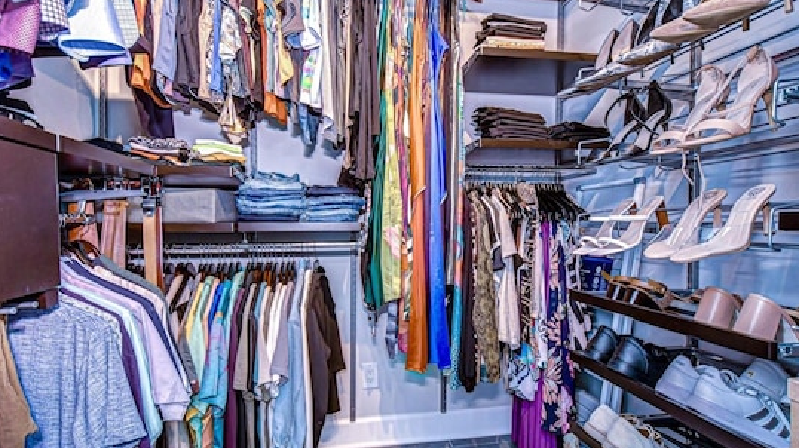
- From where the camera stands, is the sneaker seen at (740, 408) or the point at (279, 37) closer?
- the sneaker seen at (740, 408)
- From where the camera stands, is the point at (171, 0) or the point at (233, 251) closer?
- the point at (171, 0)
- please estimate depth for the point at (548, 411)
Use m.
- I'd estimate 1.80 metres.
